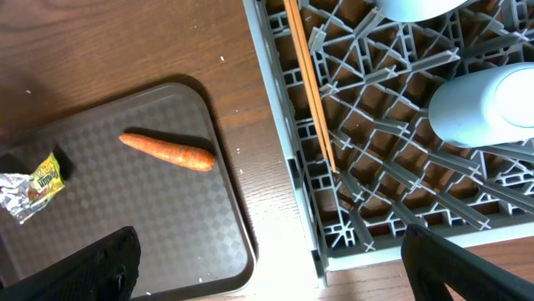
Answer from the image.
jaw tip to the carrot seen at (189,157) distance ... 272 mm
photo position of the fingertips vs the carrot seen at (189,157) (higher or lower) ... lower
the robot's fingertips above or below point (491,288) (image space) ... above
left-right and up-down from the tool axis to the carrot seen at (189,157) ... 98 mm left / 83 mm down
